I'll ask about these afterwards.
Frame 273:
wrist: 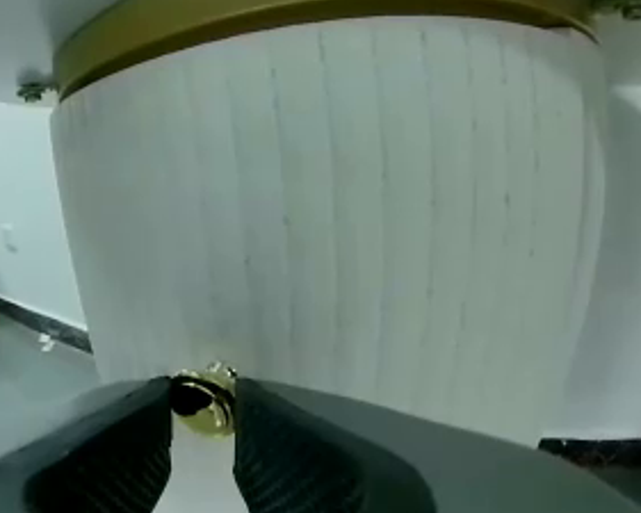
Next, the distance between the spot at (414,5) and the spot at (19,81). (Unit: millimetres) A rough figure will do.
207 millimetres
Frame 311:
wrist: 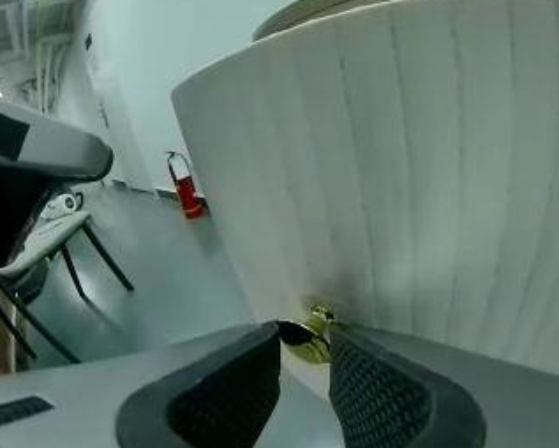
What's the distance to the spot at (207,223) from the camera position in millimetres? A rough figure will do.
1740 millimetres
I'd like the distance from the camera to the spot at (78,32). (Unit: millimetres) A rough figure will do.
2382 millimetres
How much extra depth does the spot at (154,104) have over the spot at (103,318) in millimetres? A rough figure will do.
705 millimetres
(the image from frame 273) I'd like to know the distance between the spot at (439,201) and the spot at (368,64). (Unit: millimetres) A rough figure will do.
41 millimetres
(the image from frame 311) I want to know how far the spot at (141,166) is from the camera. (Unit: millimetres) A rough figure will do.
2582 millimetres
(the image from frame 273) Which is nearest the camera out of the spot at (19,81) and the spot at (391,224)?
The spot at (391,224)
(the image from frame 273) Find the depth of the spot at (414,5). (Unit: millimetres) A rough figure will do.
80 millimetres
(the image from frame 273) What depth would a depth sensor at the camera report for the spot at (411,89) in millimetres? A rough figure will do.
87 millimetres
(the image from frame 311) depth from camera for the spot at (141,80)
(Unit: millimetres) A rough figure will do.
1758 millimetres
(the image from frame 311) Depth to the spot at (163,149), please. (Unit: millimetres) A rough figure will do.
2019 millimetres
